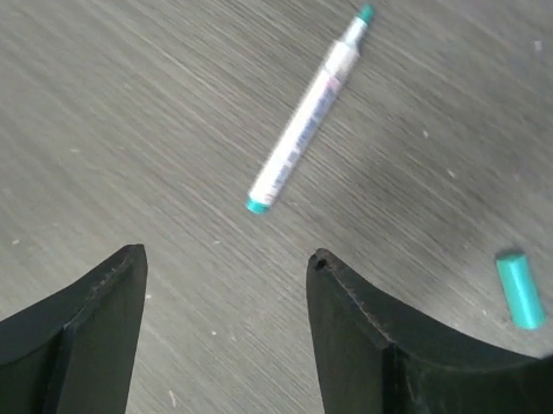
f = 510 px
Since the white pen near column 308, row 114 won't move, the teal cap near column 519, row 287 must go to the left in the image to meet it.
In image terms, the vertical direction the teal cap near column 519, row 287 must move to reach the white pen near column 308, row 114 is up.
